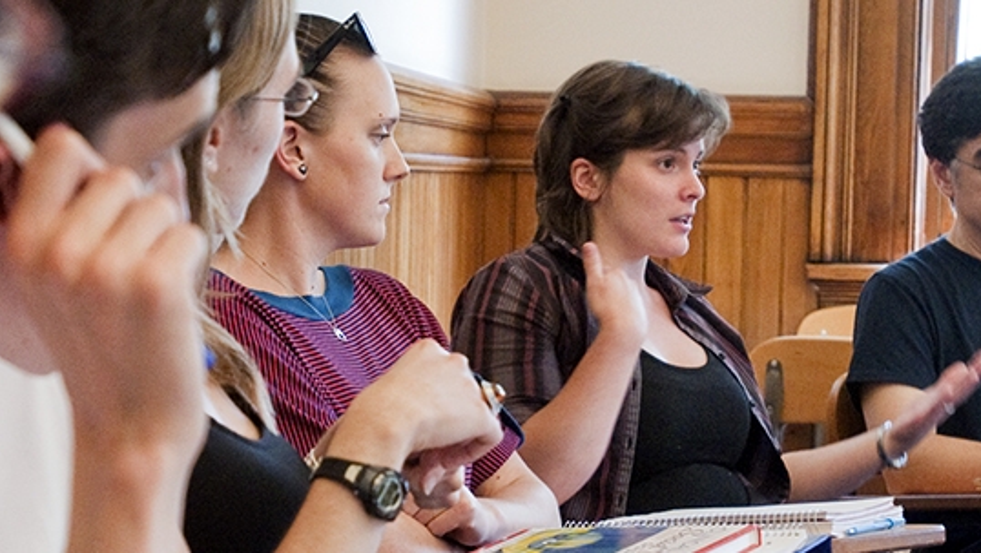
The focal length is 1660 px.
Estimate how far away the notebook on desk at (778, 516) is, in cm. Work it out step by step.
Endpoints: (594, 525), (900, 506)
Actual size ≈ 32.8 cm
Apparent size = √((900 − 594)² + (525 − 506)²) = 307 px
Distance from the camera = focal length × actual size ÷ apparent size = 1660 × 32.8 ÷ 307 = 177.4 cm
